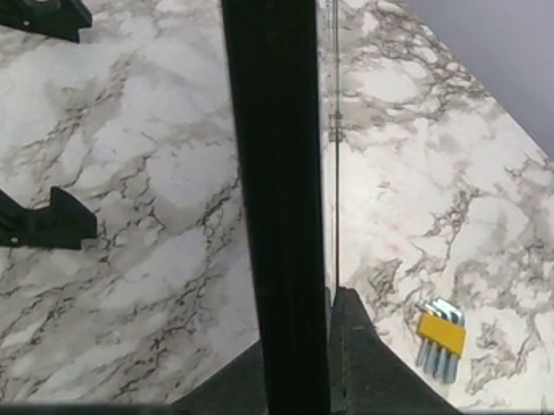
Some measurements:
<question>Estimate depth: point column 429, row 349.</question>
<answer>Its depth is about 15.5 inches.</answer>
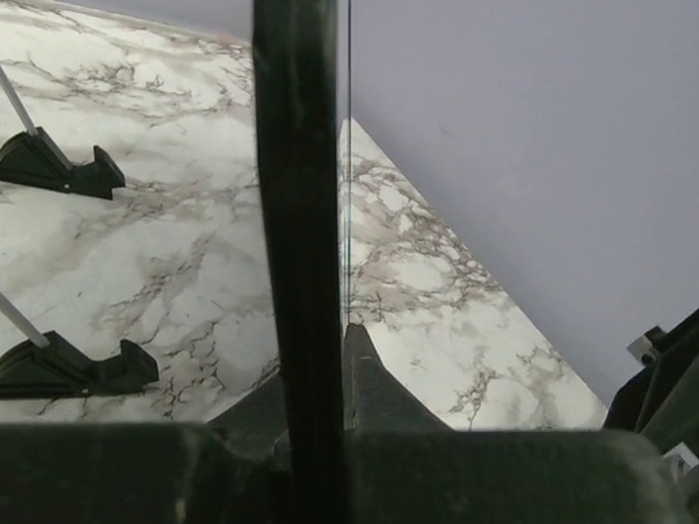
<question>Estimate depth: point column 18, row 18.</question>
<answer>Its depth is about 17.5 inches.</answer>
